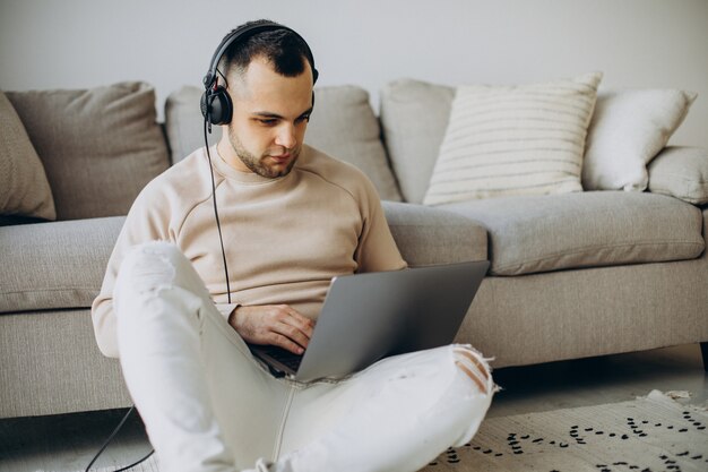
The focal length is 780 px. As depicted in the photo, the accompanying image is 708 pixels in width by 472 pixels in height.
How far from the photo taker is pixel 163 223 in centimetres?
143

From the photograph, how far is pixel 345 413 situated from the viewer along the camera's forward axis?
1.15 metres

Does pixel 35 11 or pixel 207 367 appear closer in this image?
pixel 207 367

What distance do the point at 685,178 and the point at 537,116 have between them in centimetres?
50

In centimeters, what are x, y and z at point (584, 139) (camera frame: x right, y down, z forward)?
(72, -30, 245)

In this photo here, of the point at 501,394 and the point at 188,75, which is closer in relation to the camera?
the point at 501,394

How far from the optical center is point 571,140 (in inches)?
94.7

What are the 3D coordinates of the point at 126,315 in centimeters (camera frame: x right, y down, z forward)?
(-30, 10, 102)

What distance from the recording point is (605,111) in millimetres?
2520

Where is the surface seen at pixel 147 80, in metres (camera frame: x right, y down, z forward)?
(-0.70, -0.53, 2.66)

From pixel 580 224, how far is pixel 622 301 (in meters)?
0.24

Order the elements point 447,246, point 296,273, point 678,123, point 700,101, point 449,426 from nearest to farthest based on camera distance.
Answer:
1. point 449,426
2. point 296,273
3. point 447,246
4. point 678,123
5. point 700,101

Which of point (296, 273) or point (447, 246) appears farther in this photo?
point (447, 246)

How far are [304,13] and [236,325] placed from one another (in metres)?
1.76

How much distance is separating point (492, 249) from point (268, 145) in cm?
77

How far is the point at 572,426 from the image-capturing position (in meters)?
1.68

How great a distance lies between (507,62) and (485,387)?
2.26 metres

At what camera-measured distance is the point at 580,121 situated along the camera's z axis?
2449 mm

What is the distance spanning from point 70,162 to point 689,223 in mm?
1716

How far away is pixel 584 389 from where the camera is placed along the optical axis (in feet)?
6.70

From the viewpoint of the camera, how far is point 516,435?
5.37ft

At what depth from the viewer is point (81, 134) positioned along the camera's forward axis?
2.26 metres

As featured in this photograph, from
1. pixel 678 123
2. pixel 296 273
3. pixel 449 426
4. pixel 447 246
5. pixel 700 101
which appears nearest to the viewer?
pixel 449 426
